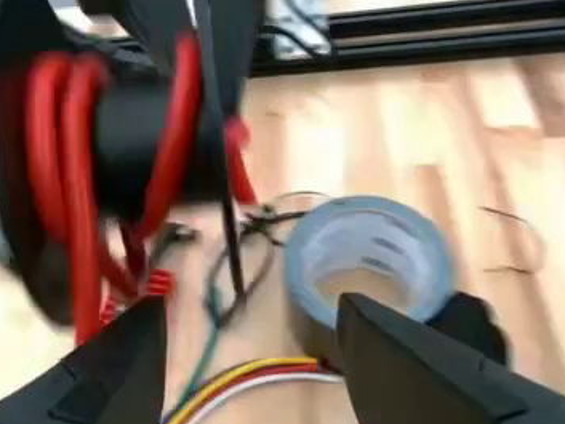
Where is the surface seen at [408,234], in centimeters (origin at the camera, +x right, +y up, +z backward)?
(8.2, -1.5, -36.1)

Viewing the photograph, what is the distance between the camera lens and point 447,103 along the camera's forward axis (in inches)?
20.95

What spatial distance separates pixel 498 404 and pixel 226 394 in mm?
317

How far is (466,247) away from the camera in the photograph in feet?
1.419

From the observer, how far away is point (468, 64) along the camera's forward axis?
0.563 m

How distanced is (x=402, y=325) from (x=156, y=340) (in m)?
0.042

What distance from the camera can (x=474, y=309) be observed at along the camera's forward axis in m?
0.350

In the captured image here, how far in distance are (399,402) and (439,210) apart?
391mm

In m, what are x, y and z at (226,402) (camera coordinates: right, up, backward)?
(-0.040, -0.135, -0.361)

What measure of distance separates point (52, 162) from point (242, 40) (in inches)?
2.08

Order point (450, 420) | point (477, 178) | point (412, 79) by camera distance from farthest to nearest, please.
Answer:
point (412, 79) → point (477, 178) → point (450, 420)

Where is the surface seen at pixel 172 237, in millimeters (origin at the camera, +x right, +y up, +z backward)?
(-97, -22, -443)

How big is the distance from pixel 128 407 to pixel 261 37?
1.783 ft

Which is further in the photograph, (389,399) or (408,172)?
(408,172)

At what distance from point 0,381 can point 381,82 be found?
45.4 cm

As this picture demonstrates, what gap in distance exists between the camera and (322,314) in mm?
322

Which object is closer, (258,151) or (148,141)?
(148,141)

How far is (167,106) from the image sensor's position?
0.121 metres

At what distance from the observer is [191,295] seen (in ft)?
1.365

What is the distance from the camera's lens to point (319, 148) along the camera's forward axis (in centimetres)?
50.6

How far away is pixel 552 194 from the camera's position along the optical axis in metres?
0.460

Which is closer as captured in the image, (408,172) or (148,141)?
(148,141)

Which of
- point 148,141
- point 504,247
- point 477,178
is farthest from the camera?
point 477,178
